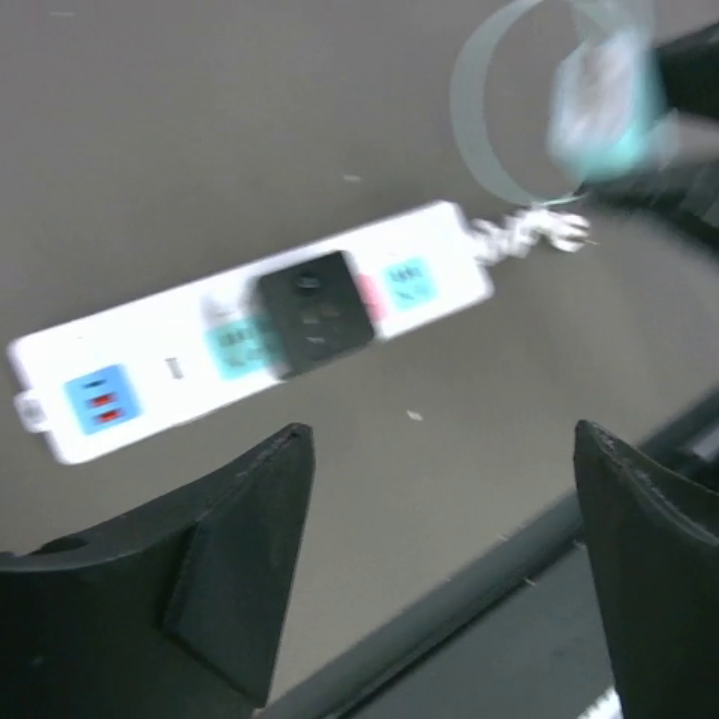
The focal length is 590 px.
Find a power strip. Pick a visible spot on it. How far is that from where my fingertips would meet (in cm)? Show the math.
Where the fingertips would meet: pixel (441, 436), depth ~ 14.9 cm
Power strip: pixel (111, 378), depth ~ 34.2 cm
Forward = object depth - fingertip depth = 34.2 - 14.9 = 19.3 cm
Right of the fingertips ~ -19.3 cm
Down from the fingertips ~ -0.9 cm
Straight-line distance = sqrt(forward**2 + right**2 + down**2) = sqrt(19.3**2 + (-19.3)**2 + (-0.9)**2) = 27.3 cm
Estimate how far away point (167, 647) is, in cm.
7.4
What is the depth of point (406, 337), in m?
0.45
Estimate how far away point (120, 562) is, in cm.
6.5
